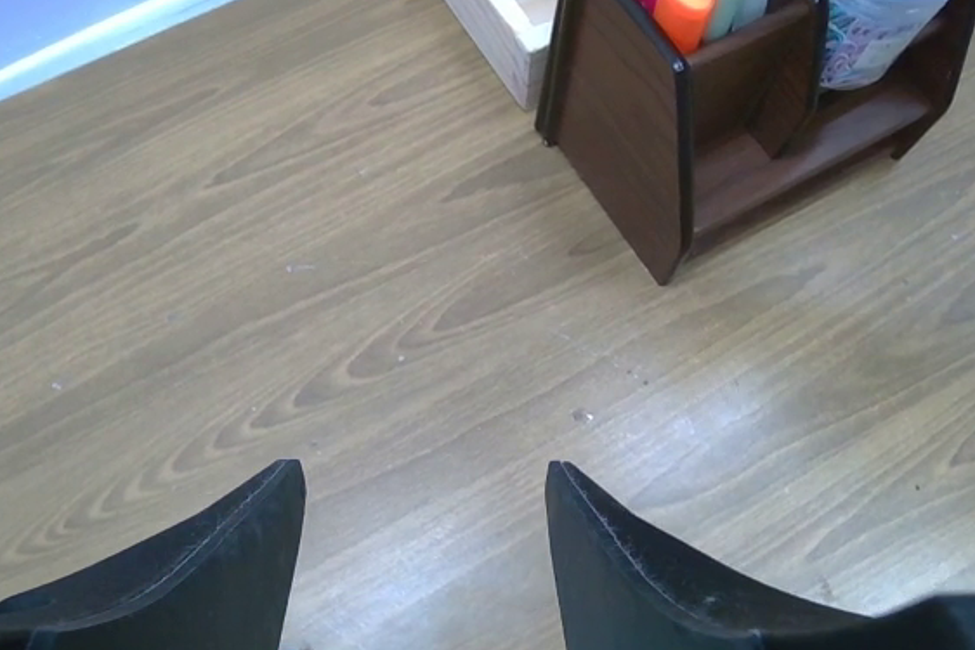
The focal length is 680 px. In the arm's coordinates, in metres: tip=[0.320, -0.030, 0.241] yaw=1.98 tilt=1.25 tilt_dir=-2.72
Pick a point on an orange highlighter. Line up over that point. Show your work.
Orange highlighter: at (684, 6)
Going straight down, the gripper lands at: (467, 581)
Offset right in the picture ≈ 0.102 m
Offset up in the picture ≈ 0.220 m
Picture right, in the arm's axes = (cos(yaw), sin(yaw)) = (cos(1.98), sin(1.98)) = (-0.398, 0.917)
Picture up, in the arm's axes = (-sin(yaw), cos(yaw)) = (-0.917, -0.398)
Move = offset right · picture right + offset up · picture up = 0.102 · (-0.398, 0.917) + 0.220 · (-0.917, -0.398) = (-0.242, 0.006) m
Target = tip + move = (0.320, -0.030) + (-0.242, 0.006) = (0.078, -0.024) m
Distance to move = √((-0.242)² + 0.006²) = 0.242 m
Lined up before moving (within 0.02 m)? 0.242 ≥ 0.02, so no
